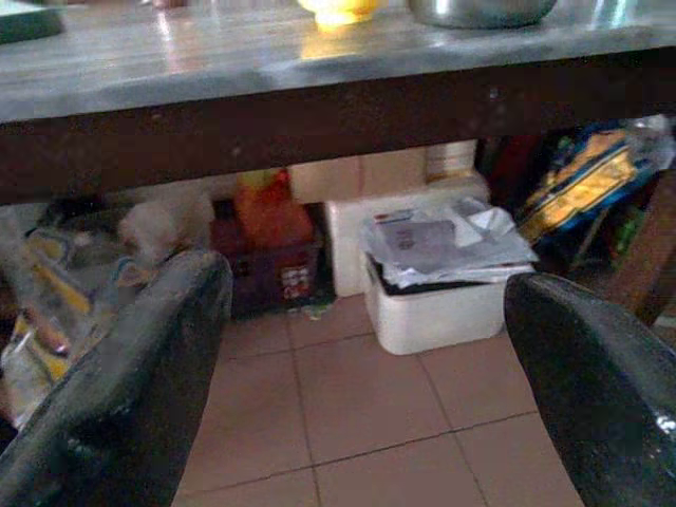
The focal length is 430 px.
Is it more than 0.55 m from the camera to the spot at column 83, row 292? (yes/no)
yes

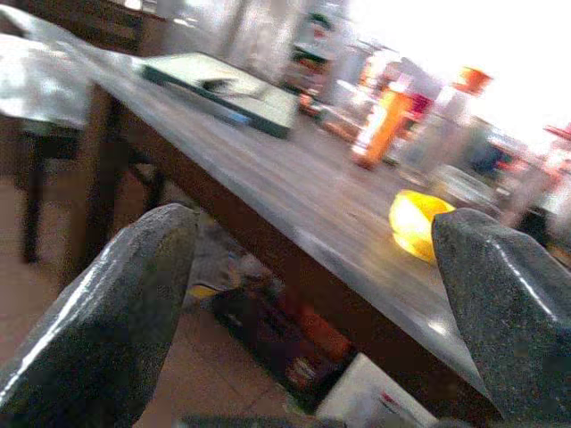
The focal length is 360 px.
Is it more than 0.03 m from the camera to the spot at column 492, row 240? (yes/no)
yes

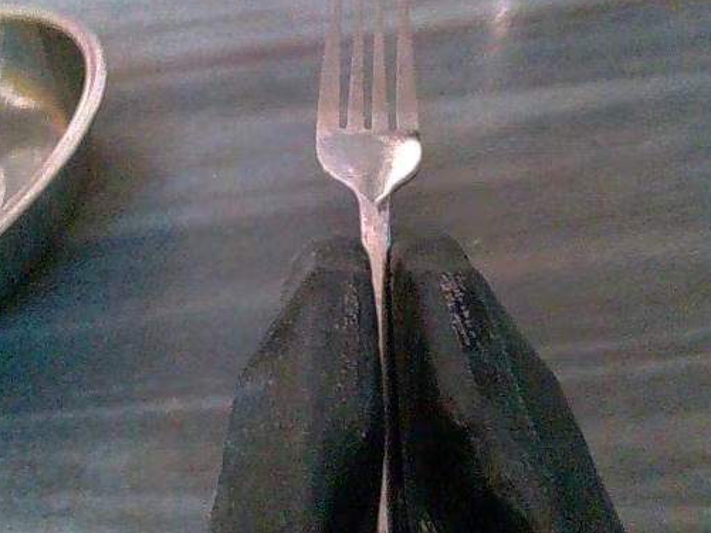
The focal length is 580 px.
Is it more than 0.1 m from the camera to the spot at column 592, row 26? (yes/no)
yes

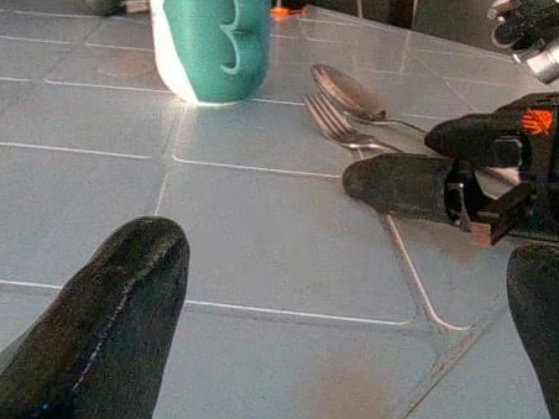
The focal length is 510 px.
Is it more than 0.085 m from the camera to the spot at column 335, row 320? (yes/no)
yes

